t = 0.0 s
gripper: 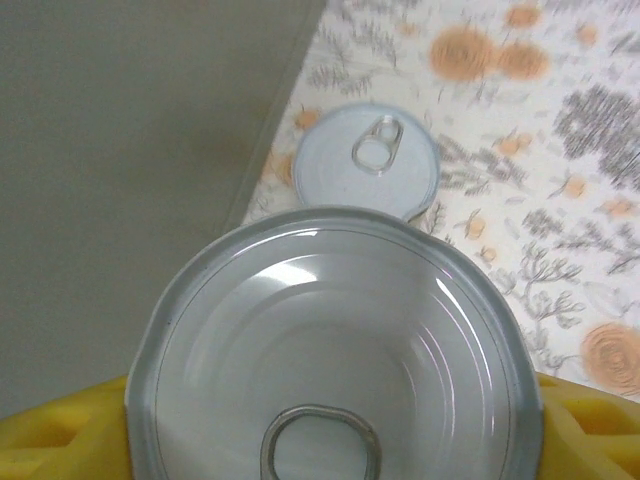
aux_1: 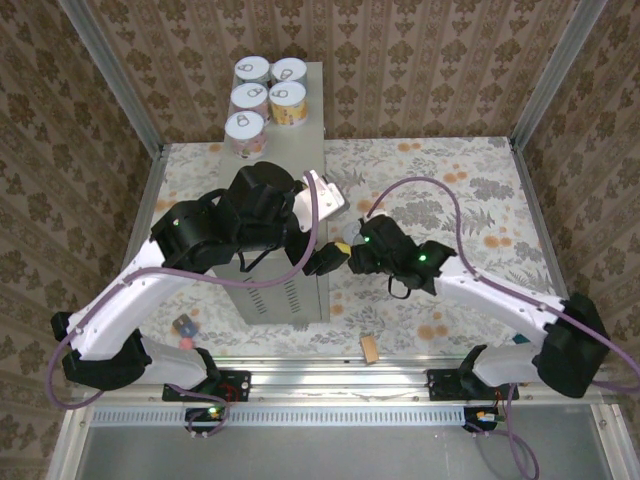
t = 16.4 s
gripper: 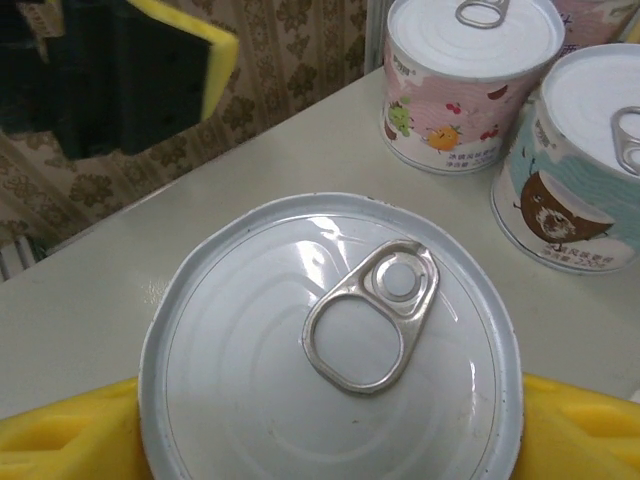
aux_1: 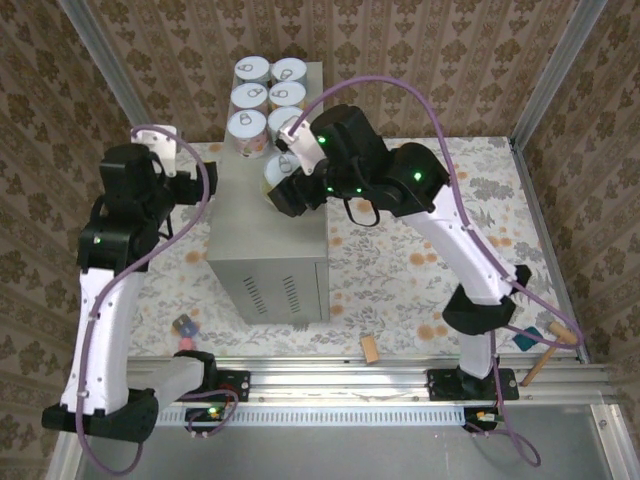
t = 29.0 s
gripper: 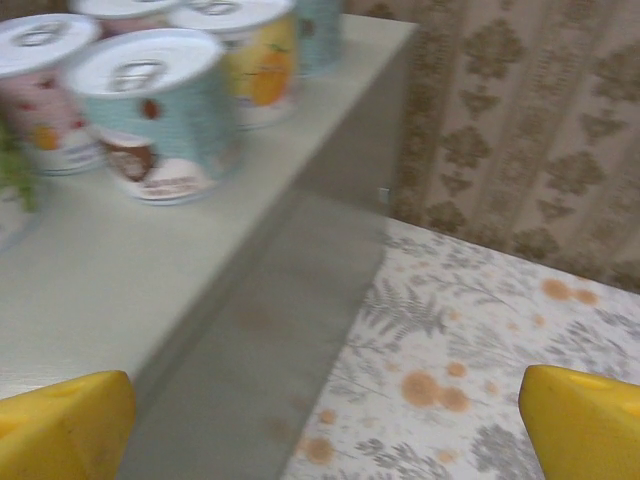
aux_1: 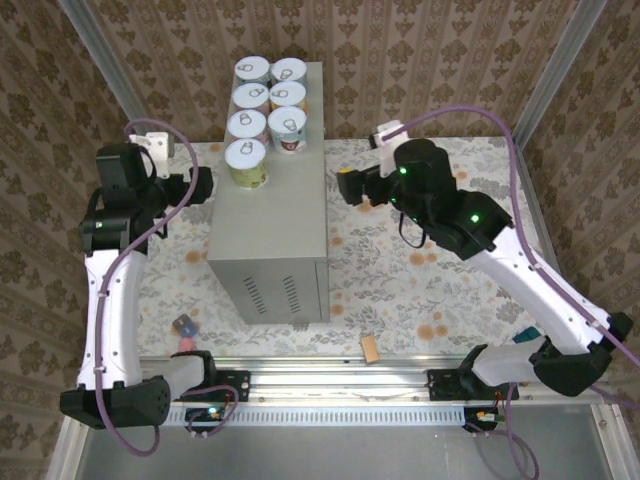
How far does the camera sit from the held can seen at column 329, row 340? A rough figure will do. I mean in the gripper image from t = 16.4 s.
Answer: About 8 centimetres from the camera.
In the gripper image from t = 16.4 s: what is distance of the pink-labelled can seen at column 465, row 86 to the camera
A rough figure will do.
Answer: Depth: 16 centimetres.
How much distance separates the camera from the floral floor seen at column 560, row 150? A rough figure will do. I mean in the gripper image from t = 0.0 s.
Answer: The depth is 25 centimetres.
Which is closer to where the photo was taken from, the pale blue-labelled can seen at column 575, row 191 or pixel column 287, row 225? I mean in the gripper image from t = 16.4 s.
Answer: That would be pixel column 287, row 225.
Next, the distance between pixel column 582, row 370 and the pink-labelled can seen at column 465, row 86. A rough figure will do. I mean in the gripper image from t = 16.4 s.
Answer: Just about 12 centimetres.
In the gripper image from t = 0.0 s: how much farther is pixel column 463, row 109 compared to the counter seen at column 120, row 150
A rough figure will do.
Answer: Close to 13 centimetres.
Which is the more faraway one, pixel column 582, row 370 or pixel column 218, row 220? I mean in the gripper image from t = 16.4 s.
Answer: Pixel column 218, row 220 is the more distant one.
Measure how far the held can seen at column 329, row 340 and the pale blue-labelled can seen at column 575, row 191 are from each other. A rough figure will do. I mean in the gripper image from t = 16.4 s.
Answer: Roughly 12 centimetres in a straight line.
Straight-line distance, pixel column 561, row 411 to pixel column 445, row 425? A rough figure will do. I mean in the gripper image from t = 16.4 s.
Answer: It comes to 2 centimetres.
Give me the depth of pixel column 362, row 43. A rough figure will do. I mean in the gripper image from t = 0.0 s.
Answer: Around 29 centimetres.
